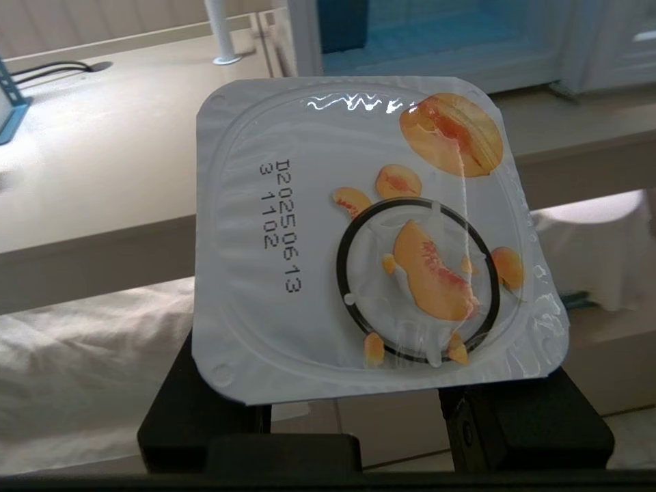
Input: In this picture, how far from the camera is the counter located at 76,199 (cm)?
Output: The camera is 55.5 centimeters from the counter located at 76,199.
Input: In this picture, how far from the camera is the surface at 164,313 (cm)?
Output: The camera is 80.3 centimeters from the surface at 164,313.
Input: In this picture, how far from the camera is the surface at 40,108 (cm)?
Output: The camera is 80.1 centimeters from the surface at 40,108.
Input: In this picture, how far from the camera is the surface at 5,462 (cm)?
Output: The camera is 81.5 centimeters from the surface at 5,462.
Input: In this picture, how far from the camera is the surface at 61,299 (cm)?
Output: The camera is 54.4 centimeters from the surface at 61,299.
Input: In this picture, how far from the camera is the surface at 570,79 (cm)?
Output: The camera is 59.8 centimeters from the surface at 570,79.
